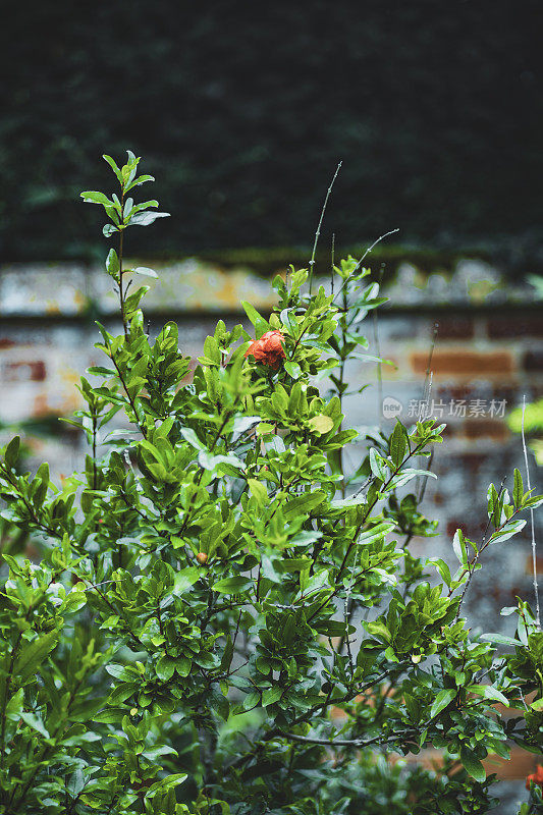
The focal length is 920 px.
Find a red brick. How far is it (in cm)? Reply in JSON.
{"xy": [465, 363], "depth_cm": 187.7}
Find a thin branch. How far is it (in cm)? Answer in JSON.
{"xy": [531, 510], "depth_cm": 142.9}
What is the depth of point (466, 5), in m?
1.980
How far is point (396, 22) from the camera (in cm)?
197.7
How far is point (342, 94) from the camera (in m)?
1.968
